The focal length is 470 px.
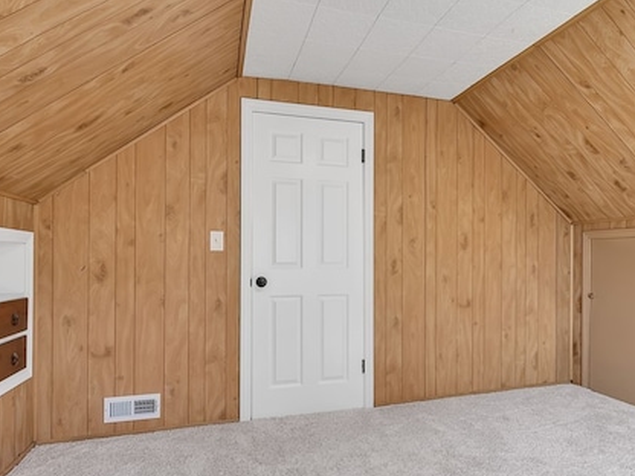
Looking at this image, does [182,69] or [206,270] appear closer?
[182,69]

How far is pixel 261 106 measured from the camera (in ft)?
9.81

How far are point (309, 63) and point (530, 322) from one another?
95.4 inches

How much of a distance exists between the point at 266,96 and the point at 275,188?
1.86ft

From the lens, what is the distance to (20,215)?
8.14 ft

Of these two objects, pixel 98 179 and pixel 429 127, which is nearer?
pixel 98 179

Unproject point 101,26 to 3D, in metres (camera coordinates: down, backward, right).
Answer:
(-0.70, -1.68, -0.71)

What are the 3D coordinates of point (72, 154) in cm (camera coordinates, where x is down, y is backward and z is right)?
(-40, -242, -117)

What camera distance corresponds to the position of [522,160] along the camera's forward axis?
11.0 ft

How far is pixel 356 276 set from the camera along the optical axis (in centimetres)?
310

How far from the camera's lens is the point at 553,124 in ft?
9.32

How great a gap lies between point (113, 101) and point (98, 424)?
5.64 feet

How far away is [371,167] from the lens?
3.14m

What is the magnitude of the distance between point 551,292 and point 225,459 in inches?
104

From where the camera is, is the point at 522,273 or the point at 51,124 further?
the point at 522,273

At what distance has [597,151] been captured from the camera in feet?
9.07

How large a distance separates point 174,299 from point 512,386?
2.45 metres

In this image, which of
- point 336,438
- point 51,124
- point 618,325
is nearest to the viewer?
point 51,124

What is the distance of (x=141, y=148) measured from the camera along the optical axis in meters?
2.82

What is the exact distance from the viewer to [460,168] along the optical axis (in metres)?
3.33

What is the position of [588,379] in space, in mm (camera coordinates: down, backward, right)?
(1070, -3359, 2057)

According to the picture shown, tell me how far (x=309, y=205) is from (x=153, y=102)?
1046 mm

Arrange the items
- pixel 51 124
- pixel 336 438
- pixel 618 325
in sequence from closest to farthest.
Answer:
pixel 51 124
pixel 336 438
pixel 618 325
